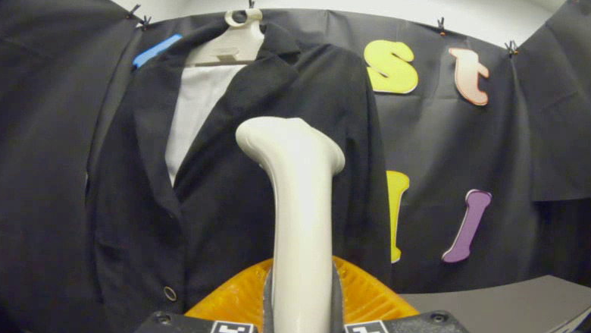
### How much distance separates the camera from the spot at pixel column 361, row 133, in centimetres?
approx. 29.1 cm

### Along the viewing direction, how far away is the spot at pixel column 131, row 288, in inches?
approx. 8.8 in

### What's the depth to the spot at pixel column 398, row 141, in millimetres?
approx. 698 mm

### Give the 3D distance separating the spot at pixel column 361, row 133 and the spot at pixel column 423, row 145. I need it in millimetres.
approx. 509 mm

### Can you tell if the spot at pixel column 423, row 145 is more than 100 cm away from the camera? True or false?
false

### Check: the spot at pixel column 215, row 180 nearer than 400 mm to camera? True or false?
true

